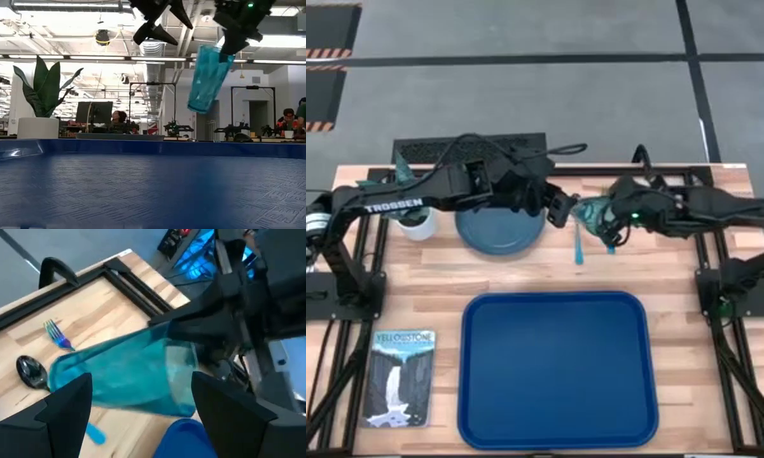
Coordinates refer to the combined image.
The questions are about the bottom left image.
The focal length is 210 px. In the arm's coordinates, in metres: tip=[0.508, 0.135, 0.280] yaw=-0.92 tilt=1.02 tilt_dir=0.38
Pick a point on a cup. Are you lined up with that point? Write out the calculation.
Cup: at (121, 379)
Spot straight below the gripper: (58, 453)
Offset right in the image ~ 0.010 m
Offset up in the image ~ 0.029 m
Image right, in the arm's axes = (cos(yaw), sin(yaw)) = (cos(-0.92), sin(-0.92)) = (0.606, -0.796)
Image up, in the arm's axes = (-sin(yaw), cos(yaw)) = (0.796, 0.606)
Move = offset right * image right + offset up * image up = 0.010 * (0.606, -0.796) + 0.029 * (0.796, 0.606) = (0.029, 0.010) m
New position = tip + move = (0.508, 0.135) + (0.029, 0.010) = (0.537, 0.145) m
Length of the move = sqrt(0.029**2 + 0.010**2) = 0.031 m
Lined up (within 0.02 m)? 0.031 >= 0.02, so no
